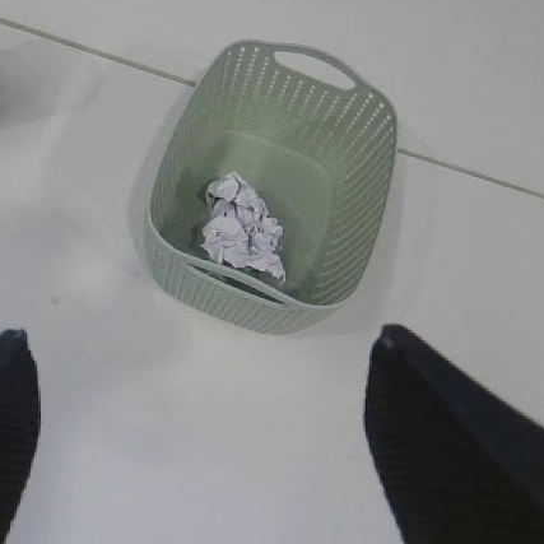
you're the gripper. is the green basket located at <312, 143> less than 800 mm from your fingertips? True or false?
true
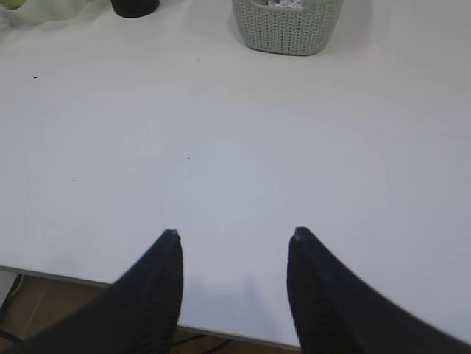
you're the gripper. is the green basket located at <274, 29> less than 600 mm from your fingertips? True or false?
true
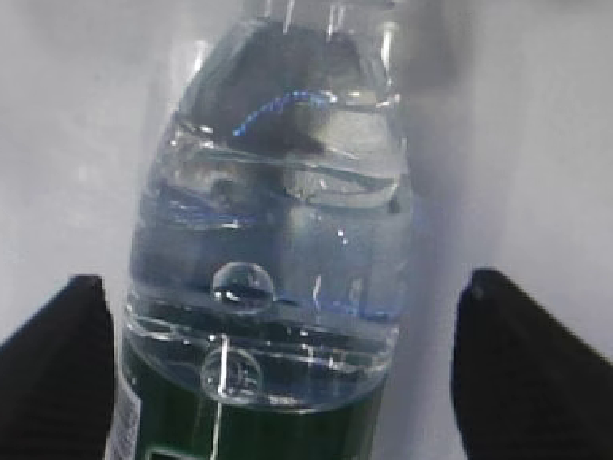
you're the gripper. is the bottle located at <270, 249> less than 43 mm from your fingertips? True or false?
true
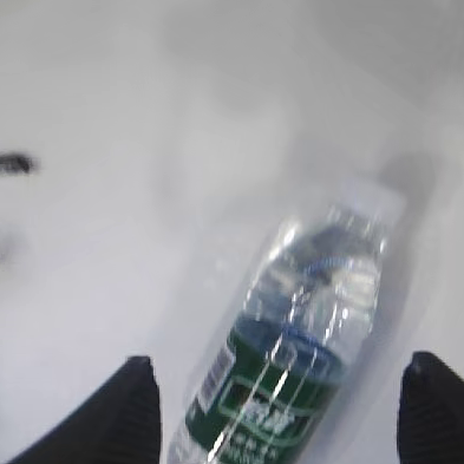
you're the gripper. is the bottle located at <304, 325> less than 300 mm from your fingertips? True or false?
true
